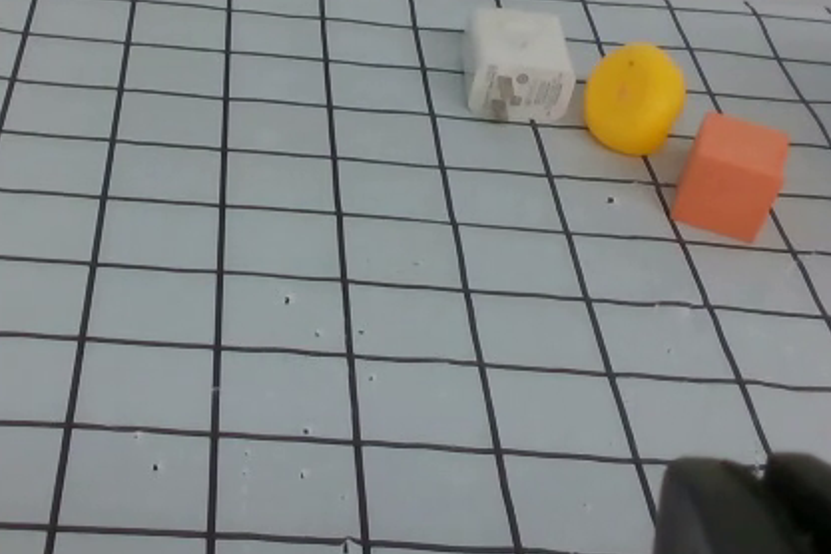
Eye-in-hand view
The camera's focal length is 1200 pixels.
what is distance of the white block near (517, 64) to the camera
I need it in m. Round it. 0.55m
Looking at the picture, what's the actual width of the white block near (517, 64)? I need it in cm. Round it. 5cm
